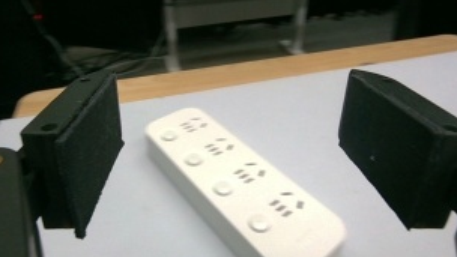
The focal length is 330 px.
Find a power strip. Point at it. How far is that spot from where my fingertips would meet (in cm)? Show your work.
Where the fingertips would meet: pixel (236, 111), depth ≈ 11.2 cm
Power strip: pixel (242, 188), depth ≈ 27.2 cm
Forward = object depth - fingertip depth = 27.2 - 11.2 = 16.0 cm
Right of the fingertips ≈ 1.9 cm
Down from the fingertips ≈ 6.7 cm
Straight-line distance = sqrt(forward^2 + right^2 + down^2) = sqrt(16.0^2 + 1.9^2 + 6.7^2) = 17.4 cm
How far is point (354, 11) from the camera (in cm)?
293.4
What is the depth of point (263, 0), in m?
1.904
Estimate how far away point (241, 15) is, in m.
1.930
